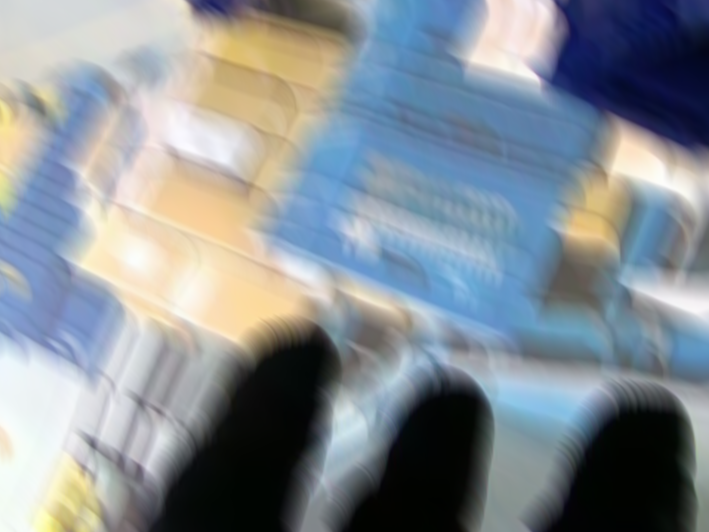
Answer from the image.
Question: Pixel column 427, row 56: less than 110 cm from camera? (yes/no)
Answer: yes

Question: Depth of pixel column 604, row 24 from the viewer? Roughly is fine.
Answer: 35 cm

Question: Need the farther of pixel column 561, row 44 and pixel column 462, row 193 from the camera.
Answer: pixel column 462, row 193

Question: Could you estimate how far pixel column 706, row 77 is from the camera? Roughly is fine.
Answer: 41 cm

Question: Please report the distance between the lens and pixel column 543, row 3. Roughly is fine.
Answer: 54 cm

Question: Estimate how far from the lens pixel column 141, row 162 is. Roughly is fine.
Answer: 61 cm

